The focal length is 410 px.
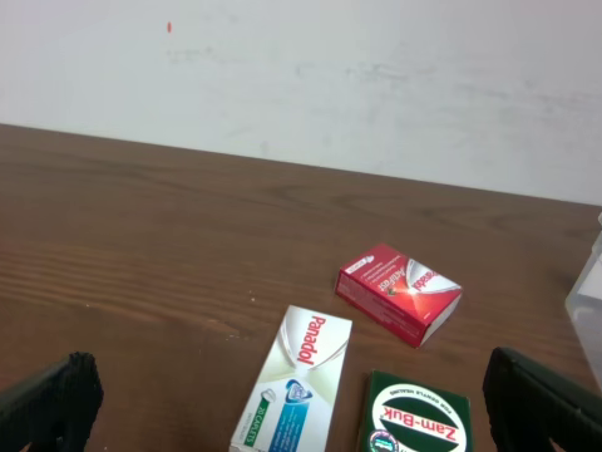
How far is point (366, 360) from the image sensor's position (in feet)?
1.035

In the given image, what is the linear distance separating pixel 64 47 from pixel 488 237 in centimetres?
60.7

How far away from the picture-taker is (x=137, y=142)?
608 mm

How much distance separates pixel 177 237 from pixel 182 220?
0.113 feet

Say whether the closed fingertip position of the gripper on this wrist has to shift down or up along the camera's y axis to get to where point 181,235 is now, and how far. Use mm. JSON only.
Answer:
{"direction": "up", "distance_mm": 24}

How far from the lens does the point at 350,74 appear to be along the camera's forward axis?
542mm

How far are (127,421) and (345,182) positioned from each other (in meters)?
0.417

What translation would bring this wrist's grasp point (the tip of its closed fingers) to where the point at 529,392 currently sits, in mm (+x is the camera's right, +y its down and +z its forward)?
(47, -4, -20)

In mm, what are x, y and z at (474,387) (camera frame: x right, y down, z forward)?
(130, 121, 309)

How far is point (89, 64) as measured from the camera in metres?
0.548

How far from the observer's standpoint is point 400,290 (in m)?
0.344

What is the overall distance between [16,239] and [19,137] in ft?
0.912

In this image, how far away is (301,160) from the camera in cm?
61.0

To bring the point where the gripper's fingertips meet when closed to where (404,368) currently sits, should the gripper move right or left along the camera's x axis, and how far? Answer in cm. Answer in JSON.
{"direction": "right", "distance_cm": 8.4}

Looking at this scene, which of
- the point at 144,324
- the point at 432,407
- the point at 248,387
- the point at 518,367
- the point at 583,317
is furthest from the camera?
the point at 583,317

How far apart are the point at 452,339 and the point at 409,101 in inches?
13.30

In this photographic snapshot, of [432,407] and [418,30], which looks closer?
[432,407]

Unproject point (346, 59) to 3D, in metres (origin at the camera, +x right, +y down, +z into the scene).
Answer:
(0.059, -0.216, 0.533)

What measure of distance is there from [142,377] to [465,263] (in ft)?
1.127

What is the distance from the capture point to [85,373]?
9.1 centimetres

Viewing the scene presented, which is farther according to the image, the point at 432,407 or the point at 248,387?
the point at 248,387

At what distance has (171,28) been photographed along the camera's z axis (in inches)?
20.47

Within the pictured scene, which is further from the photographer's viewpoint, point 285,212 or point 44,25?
point 44,25

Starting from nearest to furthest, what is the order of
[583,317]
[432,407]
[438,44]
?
[432,407] → [583,317] → [438,44]

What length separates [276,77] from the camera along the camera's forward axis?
1.797 ft

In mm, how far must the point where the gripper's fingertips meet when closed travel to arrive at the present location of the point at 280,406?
163

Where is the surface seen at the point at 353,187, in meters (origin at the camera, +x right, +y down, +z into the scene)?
(0.071, -0.053, 0.571)
